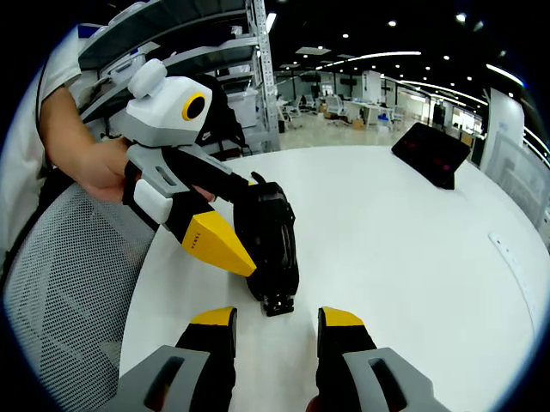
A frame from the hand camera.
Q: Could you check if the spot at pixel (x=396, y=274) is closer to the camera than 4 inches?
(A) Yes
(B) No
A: (B)
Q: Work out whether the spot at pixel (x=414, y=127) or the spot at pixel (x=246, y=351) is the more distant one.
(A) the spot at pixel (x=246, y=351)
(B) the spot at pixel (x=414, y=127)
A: (B)
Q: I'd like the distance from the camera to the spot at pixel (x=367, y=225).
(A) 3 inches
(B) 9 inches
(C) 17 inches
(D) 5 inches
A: (B)
